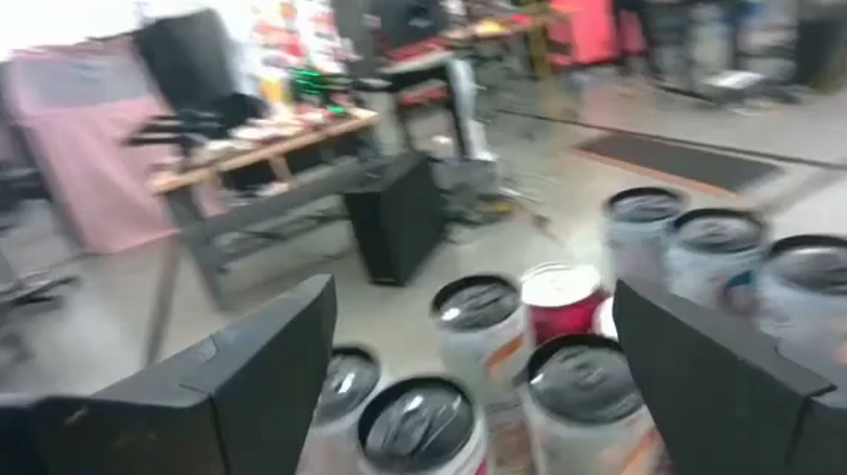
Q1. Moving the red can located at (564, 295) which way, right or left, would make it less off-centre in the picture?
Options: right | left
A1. left

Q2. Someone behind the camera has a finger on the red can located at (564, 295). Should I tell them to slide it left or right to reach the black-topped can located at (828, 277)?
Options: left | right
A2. right

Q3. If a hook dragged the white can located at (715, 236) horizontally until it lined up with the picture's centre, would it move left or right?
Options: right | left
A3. left

